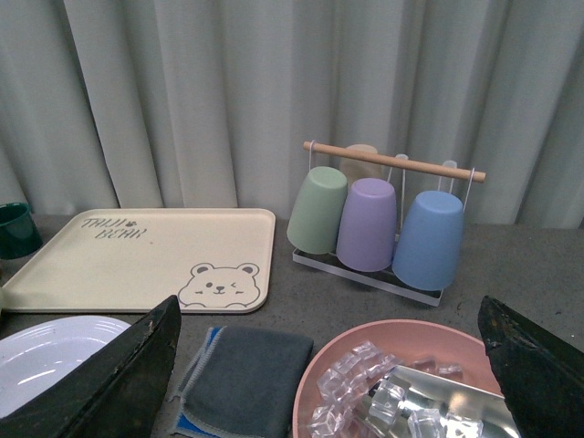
fingertip centering move for the plate located at <39, 355> (cm)	left: 29.7; down: 26.7
fingers to the dish rack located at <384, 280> forward along the approach axis (cm)	33.3
the plate located at <39, 355> camera range (cm)	41.1
the dish rack L/R of the gripper	right
